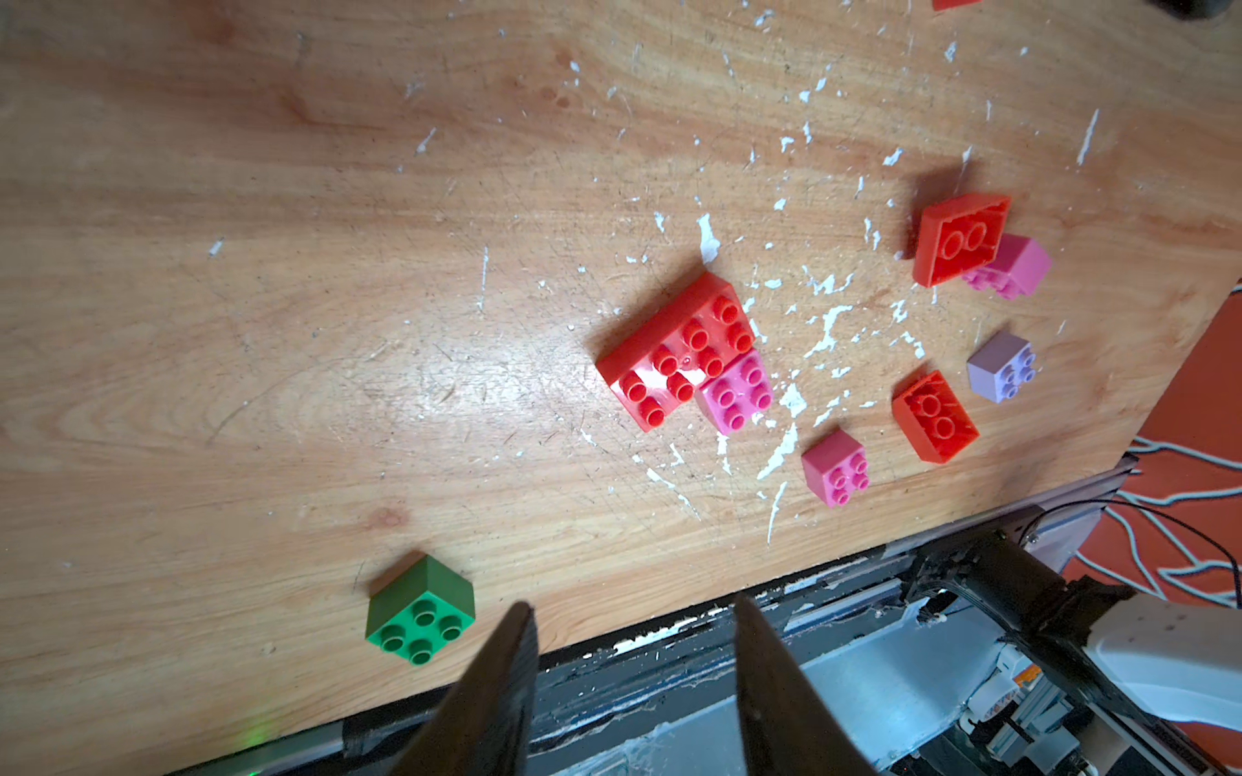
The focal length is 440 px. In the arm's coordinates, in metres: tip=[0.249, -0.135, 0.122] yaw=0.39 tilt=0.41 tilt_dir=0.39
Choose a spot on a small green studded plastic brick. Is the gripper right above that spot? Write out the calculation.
Small green studded plastic brick: pixel (420, 615)
Going straight down, the gripper lands at: (526, 392)
Offset right in the picture ≈ -0.057 m
Offset up in the picture ≈ -0.077 m
Picture right, in the arm's axes = (cos(yaw), sin(yaw)) = (cos(0.39), sin(0.39)) = (0.925, 0.380)
Picture up, in the arm's axes = (-sin(yaw), cos(yaw)) = (-0.380, 0.925)
Move = offset right * picture right + offset up * picture up = -0.057 * (0.925, 0.380) + (-0.077) * (-0.380, 0.925) = (-0.023, -0.093) m
Goal = tip + move = (0.249, -0.135) + (-0.023, -0.093) = (0.226, -0.228) m
Distance to move = sqrt((-0.023)^2 + (-0.093)^2) = 0.096 m
Lined up (within 0.02 m)? 0.096 >= 0.02, so no
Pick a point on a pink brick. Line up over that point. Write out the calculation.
Pink brick: pixel (834, 462)
Going straight down, the gripper lands at: (526, 392)
Offset right in the picture ≈ 0.173 m
Offset up in the picture ≈ -0.074 m
Picture right, in the arm's axes = (cos(yaw), sin(yaw)) = (cos(0.39), sin(0.39)) = (0.925, 0.380)
Picture up, in the arm's axes = (-sin(yaw), cos(yaw)) = (-0.380, 0.925)
Move = offset right * picture right + offset up * picture up = 0.173 * (0.925, 0.380) + (-0.074) * (-0.380, 0.925) = (0.188, -0.003) m
Goal = tip + move = (0.249, -0.135) + (0.188, -0.003) = (0.437, -0.138) m
Distance to move = sqrt(0.188^2 + (-0.003)^2) = 0.188 m
Already lined up (within 0.02 m)? 0.188 >= 0.02, so no
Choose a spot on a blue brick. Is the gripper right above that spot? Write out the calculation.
Blue brick: pixel (1002, 365)
Going straight down, the gripper lands at: (526, 392)
Offset right in the picture ≈ 0.305 m
Offset up in the picture ≈ -0.037 m (measured in the arm's xy plane; from this camera angle, the point appears above the landing spot)
Picture right, in the arm's axes = (cos(yaw), sin(yaw)) = (cos(0.39), sin(0.39)) = (0.925, 0.380)
Picture up, in the arm's axes = (-sin(yaw), cos(yaw)) = (-0.380, 0.925)
Move = offset right * picture right + offset up * picture up = 0.305 * (0.925, 0.380) + (-0.037) * (-0.380, 0.925) = (0.296, 0.082) m
Goal = tip + move = (0.249, -0.135) + (0.296, 0.082) = (0.545, -0.053) m
Distance to move = sqrt(0.296^2 + 0.082^2) = 0.307 m
Lined up (within 0.02 m)? 0.307 >= 0.02, so no
